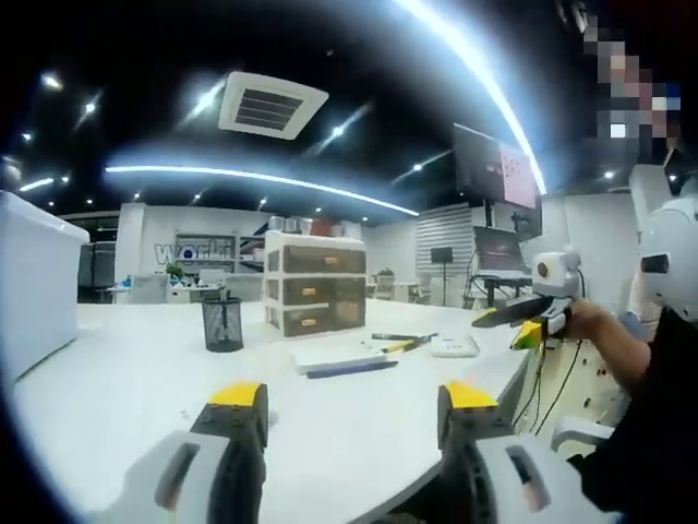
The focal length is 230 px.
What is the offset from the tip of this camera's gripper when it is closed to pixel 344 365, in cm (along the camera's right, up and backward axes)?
(-1.2, -8.0, -19.9)

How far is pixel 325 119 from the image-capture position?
2.356m

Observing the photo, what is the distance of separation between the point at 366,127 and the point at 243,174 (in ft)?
6.834

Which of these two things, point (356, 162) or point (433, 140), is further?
point (356, 162)

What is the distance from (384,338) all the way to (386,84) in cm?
248.0

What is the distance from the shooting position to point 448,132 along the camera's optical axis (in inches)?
98.67

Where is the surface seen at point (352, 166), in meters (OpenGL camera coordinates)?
(-0.020, 1.894, -3.651)

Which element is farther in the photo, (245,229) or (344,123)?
(245,229)

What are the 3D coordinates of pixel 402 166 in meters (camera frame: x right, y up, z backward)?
(0.850, 1.906, -3.609)

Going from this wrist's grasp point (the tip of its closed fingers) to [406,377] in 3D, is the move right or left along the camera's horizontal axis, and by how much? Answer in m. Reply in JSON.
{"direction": "right", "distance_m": 0.076}

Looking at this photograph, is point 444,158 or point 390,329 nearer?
point 390,329

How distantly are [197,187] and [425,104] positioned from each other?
4.337m

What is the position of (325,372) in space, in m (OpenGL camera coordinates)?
(-0.041, -0.137, -0.307)

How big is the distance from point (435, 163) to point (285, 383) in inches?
160.08

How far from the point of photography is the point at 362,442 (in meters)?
0.160

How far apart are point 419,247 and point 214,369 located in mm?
5713

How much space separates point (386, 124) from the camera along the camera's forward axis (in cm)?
249.3

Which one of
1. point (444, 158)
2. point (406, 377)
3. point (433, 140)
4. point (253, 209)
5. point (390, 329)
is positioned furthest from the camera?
point (253, 209)

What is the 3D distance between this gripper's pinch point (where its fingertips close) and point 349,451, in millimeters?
95

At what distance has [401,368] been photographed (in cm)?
33.0

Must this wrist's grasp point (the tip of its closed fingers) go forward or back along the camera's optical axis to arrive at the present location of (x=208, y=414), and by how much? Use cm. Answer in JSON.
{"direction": "back", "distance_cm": 6.4}

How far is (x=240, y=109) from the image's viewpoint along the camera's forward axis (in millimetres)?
1568

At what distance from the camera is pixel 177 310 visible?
725 mm

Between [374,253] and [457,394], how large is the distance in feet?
20.964

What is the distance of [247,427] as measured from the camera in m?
0.060

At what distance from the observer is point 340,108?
2.162 meters

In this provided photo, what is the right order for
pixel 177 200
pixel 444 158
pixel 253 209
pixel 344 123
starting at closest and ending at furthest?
pixel 344 123
pixel 444 158
pixel 177 200
pixel 253 209
